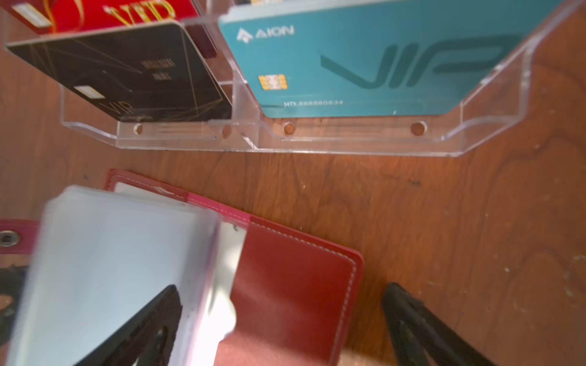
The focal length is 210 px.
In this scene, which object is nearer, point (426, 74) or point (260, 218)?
point (426, 74)

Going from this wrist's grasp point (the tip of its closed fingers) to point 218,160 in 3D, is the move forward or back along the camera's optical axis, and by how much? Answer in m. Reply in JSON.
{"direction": "forward", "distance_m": 0.025}

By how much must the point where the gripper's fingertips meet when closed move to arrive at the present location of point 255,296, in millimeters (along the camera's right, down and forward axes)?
(-13, 8, 15)

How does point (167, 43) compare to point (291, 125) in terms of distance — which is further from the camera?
point (291, 125)

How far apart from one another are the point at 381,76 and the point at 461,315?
101 millimetres

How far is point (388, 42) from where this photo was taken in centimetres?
6.1

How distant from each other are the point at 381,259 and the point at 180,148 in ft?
0.404

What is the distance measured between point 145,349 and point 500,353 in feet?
0.456

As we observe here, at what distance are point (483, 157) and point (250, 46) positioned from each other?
0.107m

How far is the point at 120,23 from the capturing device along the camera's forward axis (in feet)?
0.276

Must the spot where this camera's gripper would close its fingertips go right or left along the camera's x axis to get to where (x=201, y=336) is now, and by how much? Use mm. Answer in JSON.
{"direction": "left", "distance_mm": 40}

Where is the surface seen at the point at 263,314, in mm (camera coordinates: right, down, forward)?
(-9, 67, 107)

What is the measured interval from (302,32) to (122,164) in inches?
5.38

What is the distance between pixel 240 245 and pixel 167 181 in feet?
0.194

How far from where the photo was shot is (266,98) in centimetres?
9.3

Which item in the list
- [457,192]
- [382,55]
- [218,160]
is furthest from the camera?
[218,160]

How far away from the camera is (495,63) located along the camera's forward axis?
0.064 m

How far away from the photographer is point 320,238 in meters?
0.104

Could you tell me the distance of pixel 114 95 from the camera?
0.104 meters

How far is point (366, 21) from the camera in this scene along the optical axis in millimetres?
56

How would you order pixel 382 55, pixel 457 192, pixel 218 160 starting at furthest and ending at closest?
1. pixel 218 160
2. pixel 457 192
3. pixel 382 55

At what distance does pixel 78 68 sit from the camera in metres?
0.089

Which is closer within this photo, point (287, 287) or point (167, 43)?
point (167, 43)

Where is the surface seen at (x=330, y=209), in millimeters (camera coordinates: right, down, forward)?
(25, 15, 104)

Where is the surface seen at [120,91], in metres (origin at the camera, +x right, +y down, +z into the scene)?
(-0.078, -0.040, 0.100)

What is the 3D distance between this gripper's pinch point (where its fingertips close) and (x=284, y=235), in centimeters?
2.7

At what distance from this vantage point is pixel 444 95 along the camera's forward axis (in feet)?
0.262
